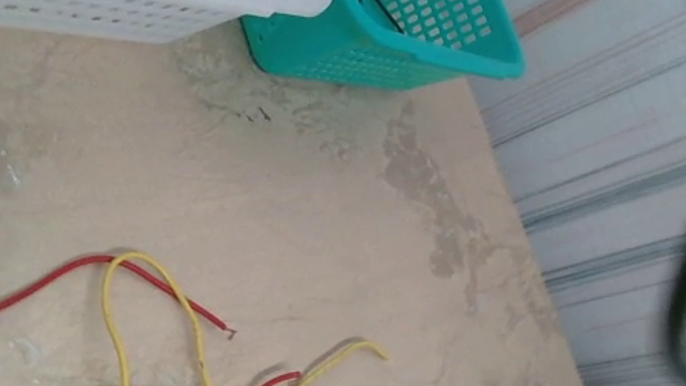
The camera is 0.255m above the work surface.
